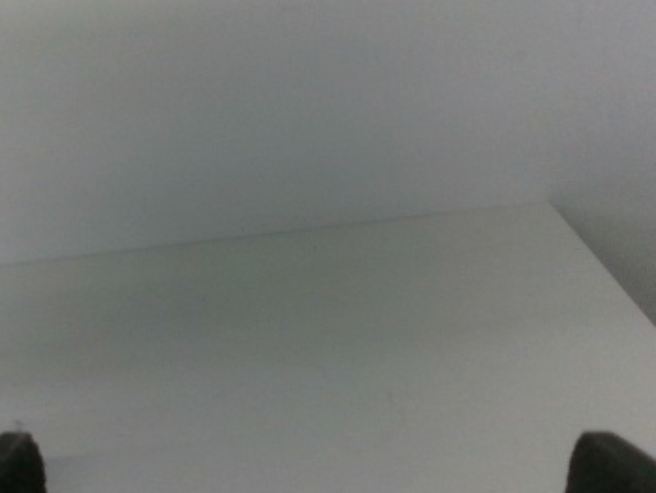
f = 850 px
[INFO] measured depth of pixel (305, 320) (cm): 53.0
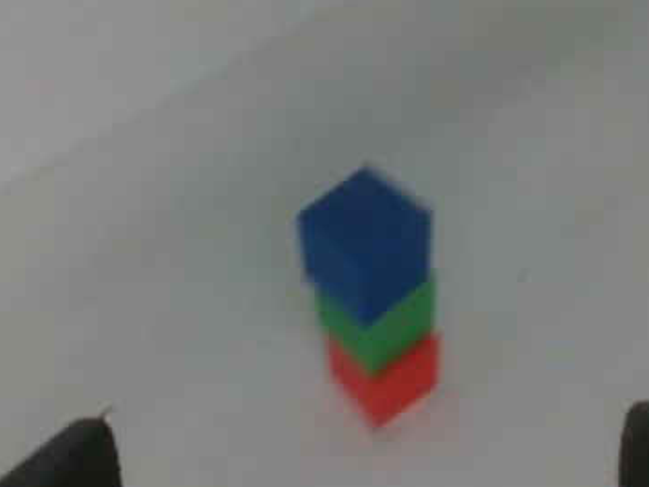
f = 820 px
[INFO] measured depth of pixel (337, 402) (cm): 50.7
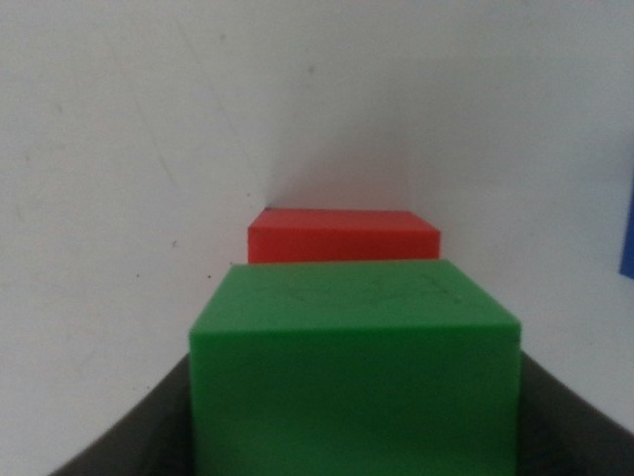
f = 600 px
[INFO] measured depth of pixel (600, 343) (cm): 20.3
